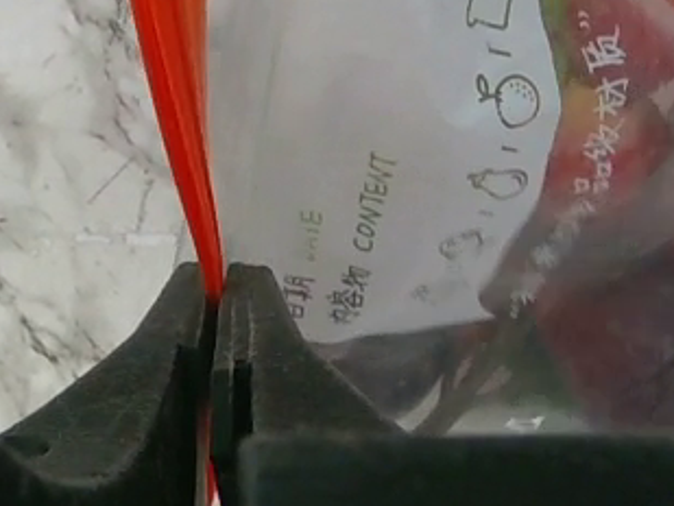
[request] Estimate, in the real 3D scene, the distance from pixel column 79, row 75 to pixel column 16, row 256.
[reply] 0.096m
[request] So how far is pixel column 25, row 291 from pixel column 53, row 214?
[reply] 0.038m
[request] Say the depth of pixel column 70, row 378.
[reply] 0.376m
[request] How far is pixel column 70, row 378 from pixel column 395, row 110?
[reply] 0.259m
[request] Tell me the distance from the camera to pixel column 79, row 75.
[reply] 0.418m
[request] How far from the camera would you say pixel column 16, row 256 is?
[reply] 0.401m
[request] How far does pixel column 25, row 291 lie from the point of view of this shot?
[reply] 0.395m
